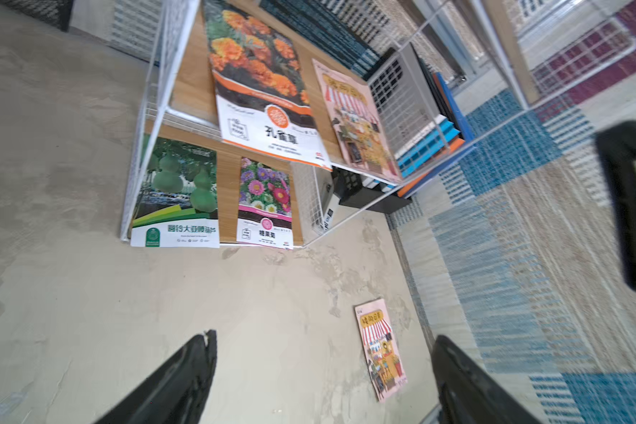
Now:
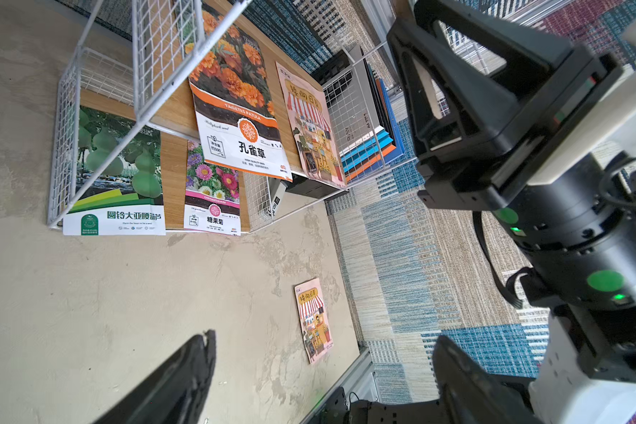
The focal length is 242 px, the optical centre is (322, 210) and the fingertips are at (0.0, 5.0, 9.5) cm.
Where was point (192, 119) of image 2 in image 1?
[212, 103]
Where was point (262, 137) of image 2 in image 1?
[294, 123]
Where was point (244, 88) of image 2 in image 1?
[275, 78]
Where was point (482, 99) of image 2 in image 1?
out of view
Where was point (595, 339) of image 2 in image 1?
out of view
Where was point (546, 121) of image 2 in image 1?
out of view
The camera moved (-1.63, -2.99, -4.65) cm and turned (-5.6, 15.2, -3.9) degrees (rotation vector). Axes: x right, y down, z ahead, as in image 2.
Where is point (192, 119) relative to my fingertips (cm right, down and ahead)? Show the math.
Match in image 1: (212, 103)
Lens distortion: small
Corrected for the turn = (212, 103) rotated by (5.6, -15.2, 3.9) degrees = (123, 38)
Shift in y = 38 − 119 = -81 px
Pixels from centre = 38 − 210 = -172 px
Depth = (focal length × move down − pixels from centre × move ahead) / shift = (242 × (-2.99) − (-172) × (-4.65)) / (-81) = (-723.58 − 799.8) / (-81) = -1523.38 / (-81) = 18.8 cm
Right of the camera ≈ -10.1 cm
Down from the camera ≈ -6.6 cm
Offset = (right, down, depth) − fingertips = (-10.1, -6.6, 18.8) − (0.0, 5.0, 9.5) = (-10.1, -11.6, 9.3) cm
Between the fingers? no
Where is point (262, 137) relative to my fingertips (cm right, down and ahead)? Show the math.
Match in image 1: (294, 123)
Lens distortion: small
Corrected for the turn = (294, 123) rotated by (5.6, -15.2, 3.9) degrees = (230, 84)
Shift in y = 84 − 137 = -53 px
Pixels from centre = 84 − 210 = -126 px
Depth = (focal length × move down − pixels from centre × move ahead) / shift = (242 × (-2.99) − (-126) × (-4.65)) / (-53) = (-723.58 − 585.9) / (-53) = -1309.48 / (-53) = 24.7 cm
Right of the camera ≈ -6.1 cm
Down from the camera ≈ -7.0 cm
Offset = (right, down, depth) − fingertips = (-6.1, -7.0, 24.7) − (0.0, 5.0, 9.5) = (-6.1, -12.0, 15.2) cm
Between the fingers? no
